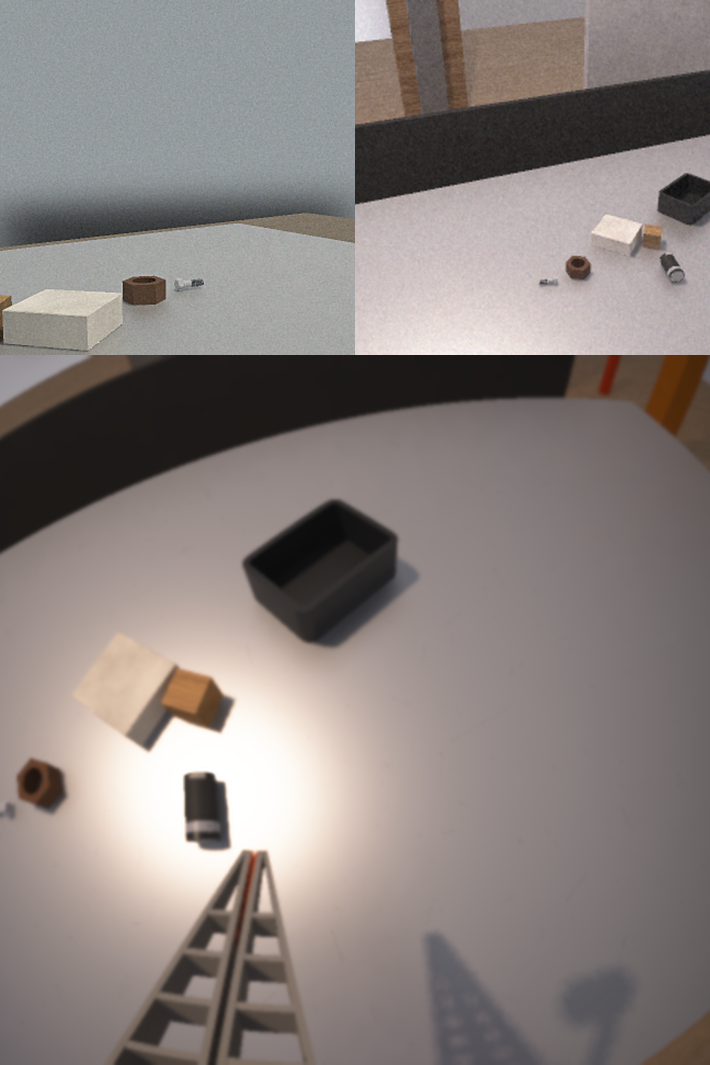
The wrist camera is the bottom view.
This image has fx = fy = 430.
I'd like the distance from the camera to the box at x=128, y=688. 31.3 cm.
The cube at x=193, y=697 — depth? 30.5 cm.
Range to the battery at x=200, y=807? 28.0 cm.
The tray at x=318, y=565 is it farther from camera than the spot at x=311, y=711? Return a boolean. True
Where along the depth axis is the nut at x=32, y=779, counting from the camera? 30.5 cm.
